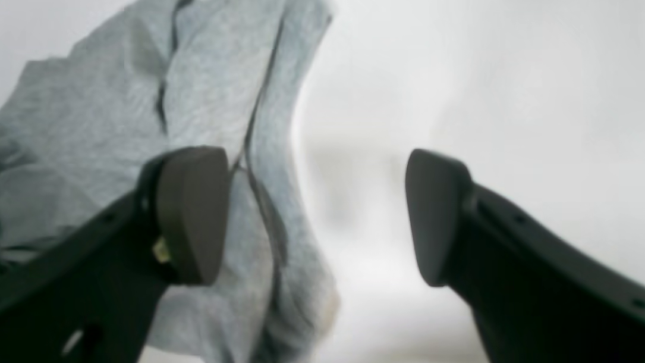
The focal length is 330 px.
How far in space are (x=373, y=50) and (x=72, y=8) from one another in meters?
0.242

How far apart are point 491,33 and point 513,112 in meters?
0.037

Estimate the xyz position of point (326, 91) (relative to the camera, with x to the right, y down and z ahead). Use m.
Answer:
(0.002, -0.048, 0.175)

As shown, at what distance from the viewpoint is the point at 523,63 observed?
0.143 m

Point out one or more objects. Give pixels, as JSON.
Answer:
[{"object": "grey shirt", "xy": [220, 93]}]

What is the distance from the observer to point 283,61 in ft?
0.592

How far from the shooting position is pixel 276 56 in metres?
0.181

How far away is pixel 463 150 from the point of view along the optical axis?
0.151 metres

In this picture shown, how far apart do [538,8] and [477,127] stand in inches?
2.12

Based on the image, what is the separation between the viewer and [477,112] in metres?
0.149

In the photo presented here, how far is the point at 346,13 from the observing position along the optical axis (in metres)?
0.172

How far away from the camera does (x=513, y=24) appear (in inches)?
5.66

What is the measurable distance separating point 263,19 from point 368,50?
0.206 feet

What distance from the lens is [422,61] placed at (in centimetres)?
15.8

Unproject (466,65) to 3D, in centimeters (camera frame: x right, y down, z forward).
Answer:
(6.6, -5.3, 15.1)
